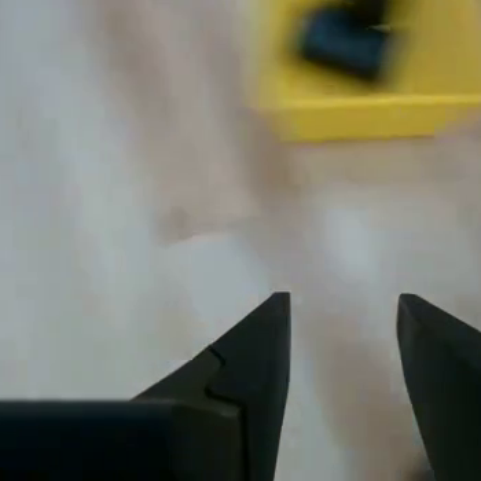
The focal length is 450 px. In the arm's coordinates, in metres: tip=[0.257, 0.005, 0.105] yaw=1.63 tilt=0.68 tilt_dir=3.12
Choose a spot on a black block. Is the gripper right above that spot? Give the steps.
Black block: pixel (342, 36)
Going straight down, the gripper lands at: (308, 350)
Error right in the image ≈ 0.019 m
Error up in the image ≈ 0.173 m
Image right, in the arm's axes = (cos(yaw), sin(yaw)) = (cos(1.63), sin(1.63)) = (-0.059, 0.998)
Image up, in the arm's axes = (-sin(yaw), cos(yaw)) = (-0.998, -0.059)
Move = error right × image right + error up × image up = 0.019 × (-0.059, 0.998) + 0.173 × (-0.998, -0.059) = (-0.174, 0.009) m
Target = tip + move = (0.257, 0.005) + (-0.174, 0.009) = (0.083, 0.014) m
Length of the move = √((-0.174)² + 0.009²) = 0.174 m
Lined up (within 0.02 m)? 0.174 ≥ 0.02, so no
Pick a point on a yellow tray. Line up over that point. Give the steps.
Yellow tray: pixel (385, 69)
Going straight down, the gripper lands at: (308, 350)
Error right in the image ≈ 0.044 m
Error up in the image ≈ 0.156 m
Image right, in the arm's axes = (cos(yaw), sin(yaw)) = (cos(1.63), sin(1.63)) = (-0.059, 0.998)
Image up, in the arm's axes = (-sin(yaw), cos(yaw)) = (-0.998, -0.059)
Move = error right × image right + error up × image up = 0.044 × (-0.059, 0.998) + 0.156 × (-0.998, -0.059) = (-0.158, 0.035) m
Target = tip + move = (0.257, 0.005) + (-0.158, 0.035) = (0.099, 0.040) m
Length of the move = √((-0.158)² + 0.035²) = 0.162 m
Lined up before the move (within 0.02 m)? 0.162 ≥ 0.02, so no
